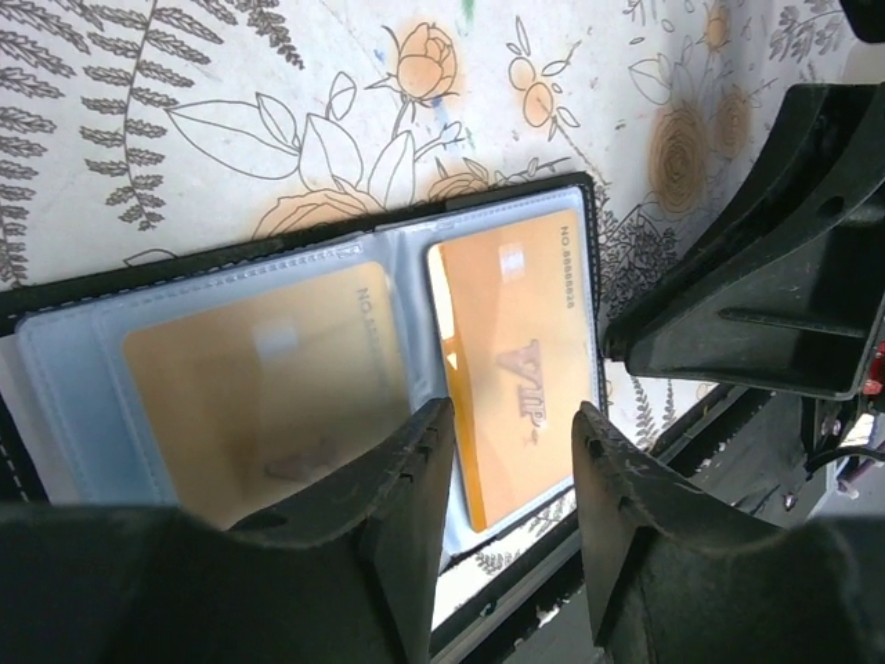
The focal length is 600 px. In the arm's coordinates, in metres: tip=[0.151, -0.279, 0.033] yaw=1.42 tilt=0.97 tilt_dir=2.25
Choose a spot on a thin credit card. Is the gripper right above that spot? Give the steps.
Thin credit card: at (505, 270)
Where the gripper would land: (448, 391)
Error right in the picture ~ 0.014 m
Error up in the picture ~ 0.034 m
Picture right, in the arm's axes = (cos(yaw), sin(yaw)) = (cos(1.42), sin(1.42)) = (0.150, 0.989)
Picture up, in the arm's axes = (-sin(yaw), cos(yaw)) = (-0.989, 0.150)
Move = error right * picture right + error up * picture up = 0.014 * (0.150, 0.989) + 0.034 * (-0.989, 0.150) = (-0.032, 0.019) m
Goal = tip + move = (0.151, -0.279) + (-0.032, 0.019) = (0.119, -0.260) m
Length of the move = sqrt((-0.032)**2 + 0.019**2) = 0.037 m
Lined up (within 0.02 m)? 0.037 >= 0.02, so no
